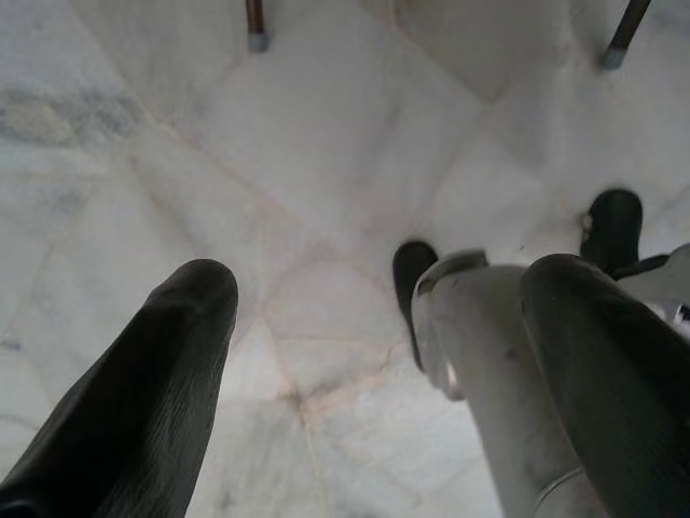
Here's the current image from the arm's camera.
Prompt: Please tell me the depth of pixel (492, 220) as seen from the camera. Use millimetres. Tell me briefly.
Response: The camera is 577 millimeters from pixel (492, 220).

Prompt: Under 200 millimeters from the camera, pixel (571, 438)?
Response: Yep.

Prompt: Please report the distance between the lens and pixel (185, 125). Use millimetres. Tell me briefly.
Response: It's roughly 575 millimeters from the lens.

Prompt: Find the real distance, not the image one, between pixel (430, 253) and pixel (168, 289). Use millimetres. Tell me briefly.
Response: Roughly 517 millimeters.

Prompt: is pixel (459, 50) further away than 200 millimeters from cam
Response: Yep.

Prompt: Quick sanity check: pixel (430, 253) more than 310 millimeters out from the camera?
Response: Yep.

